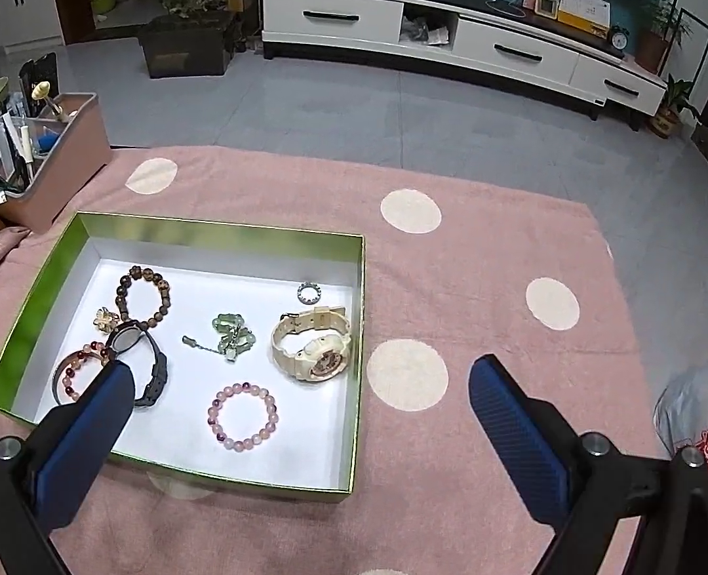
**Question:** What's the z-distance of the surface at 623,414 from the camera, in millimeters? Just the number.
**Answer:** 335

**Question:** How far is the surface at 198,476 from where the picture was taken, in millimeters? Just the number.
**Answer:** 216

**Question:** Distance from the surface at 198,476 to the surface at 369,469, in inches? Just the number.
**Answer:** 5.3

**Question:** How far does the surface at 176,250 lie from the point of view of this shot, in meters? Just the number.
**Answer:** 0.351

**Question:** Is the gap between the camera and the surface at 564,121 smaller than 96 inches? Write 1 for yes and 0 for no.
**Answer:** 1

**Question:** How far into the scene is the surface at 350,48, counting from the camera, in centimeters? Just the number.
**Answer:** 151.9

